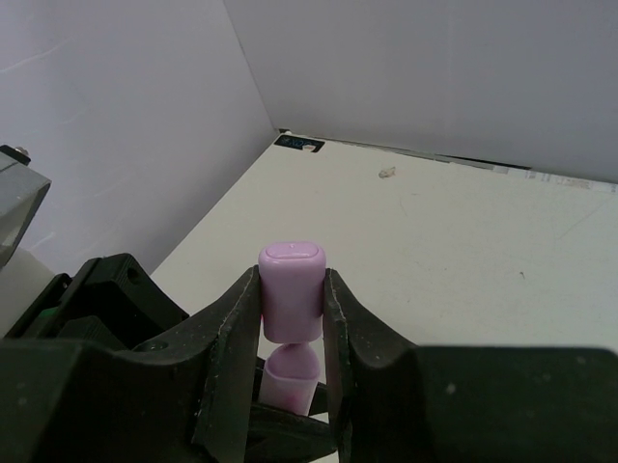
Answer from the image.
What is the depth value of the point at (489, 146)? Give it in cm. Approximately 59.4 centimeters
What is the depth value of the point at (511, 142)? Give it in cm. Approximately 57.0 centimeters
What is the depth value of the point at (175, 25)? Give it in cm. Approximately 58.5 centimeters
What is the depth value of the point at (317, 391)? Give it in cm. Approximately 18.0 centimeters
